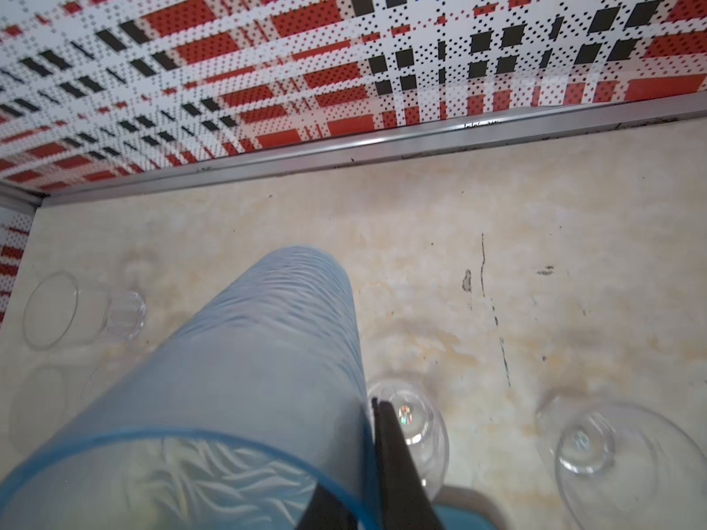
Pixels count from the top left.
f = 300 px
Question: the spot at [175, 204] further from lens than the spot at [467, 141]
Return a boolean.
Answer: True

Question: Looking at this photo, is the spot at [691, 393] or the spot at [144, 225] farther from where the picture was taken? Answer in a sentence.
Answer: The spot at [144, 225] lies farther out.

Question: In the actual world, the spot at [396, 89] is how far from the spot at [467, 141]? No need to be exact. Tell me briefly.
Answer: 4 inches or so.

